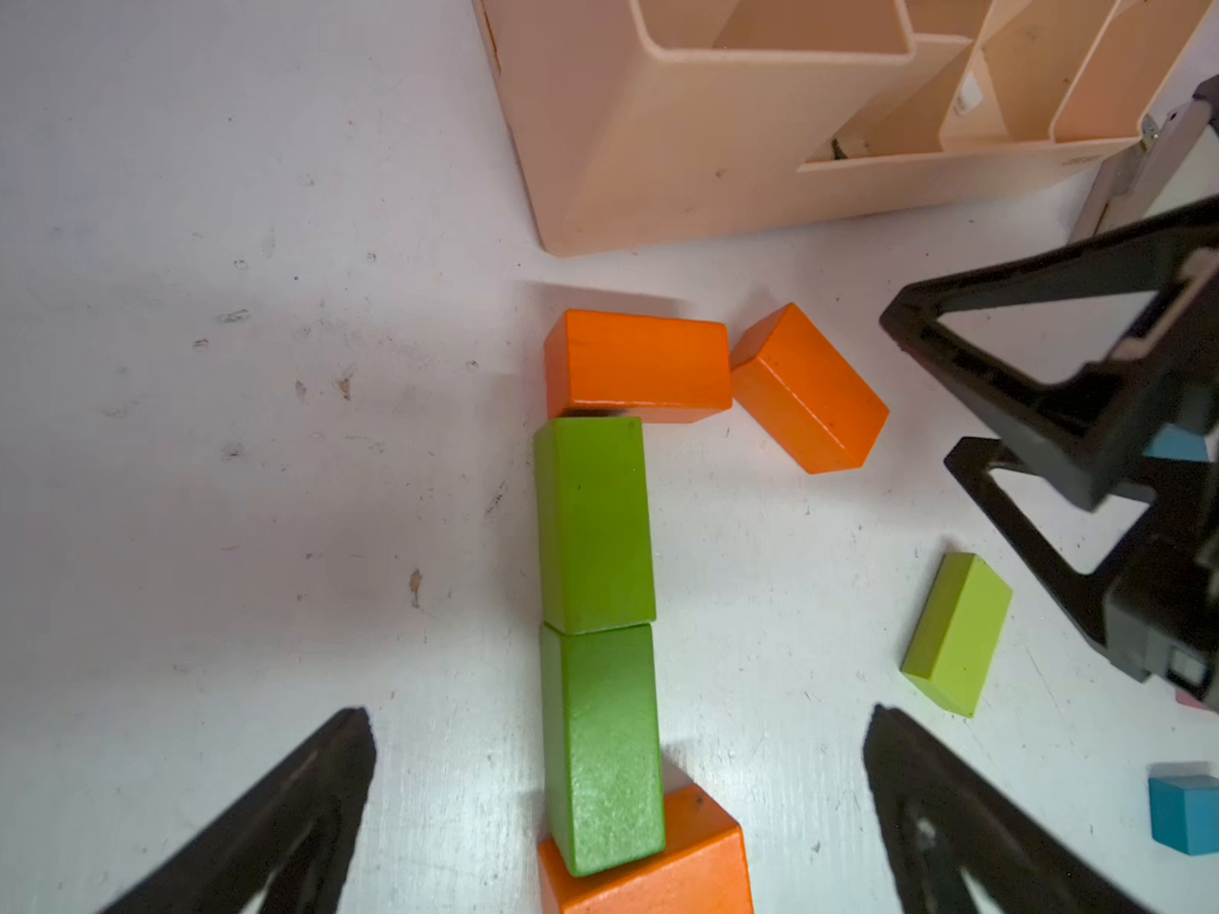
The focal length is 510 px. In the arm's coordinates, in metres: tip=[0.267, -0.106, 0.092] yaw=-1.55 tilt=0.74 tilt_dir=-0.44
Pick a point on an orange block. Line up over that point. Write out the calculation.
Orange block: at (672, 869)
Where the gripper would land: (520, 656)
Gap right in the picture ≈ 0.040 m
Gap up in the picture ≈ -0.054 m
Picture right, in the arm's axes = (cos(yaw), sin(yaw)) = (cos(-1.55), sin(-1.55)) = (0.021, -1.000)
Picture up, in the arm's axes = (-sin(yaw), cos(yaw)) = (1.000, 0.021)
Move = gap right * picture right + gap up * picture up = 0.040 * (0.021, -1.000) + (-0.054) * (1.000, 0.021) = (-0.053, -0.041) m
Target = tip + move = (0.267, -0.106) + (-0.053, -0.041) = (0.214, -0.147) m
Length of the move = sqrt((-0.053)^2 + (-0.041)^2) = 0.067 m
Lined up before moving (within 0.02 m)? 0.067 >= 0.02, so no
